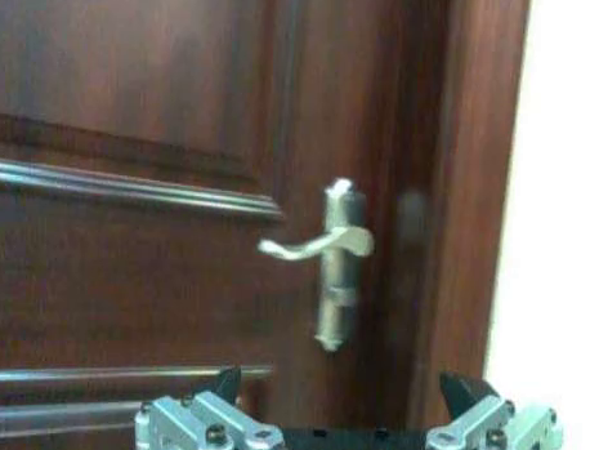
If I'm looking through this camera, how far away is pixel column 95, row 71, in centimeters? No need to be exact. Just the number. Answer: 42
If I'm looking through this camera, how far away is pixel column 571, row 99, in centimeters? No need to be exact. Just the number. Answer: 49
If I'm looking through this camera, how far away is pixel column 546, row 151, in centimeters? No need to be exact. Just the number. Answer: 48
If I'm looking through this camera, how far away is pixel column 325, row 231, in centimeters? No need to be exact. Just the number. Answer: 50
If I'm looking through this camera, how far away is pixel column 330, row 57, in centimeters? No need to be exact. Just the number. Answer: 49
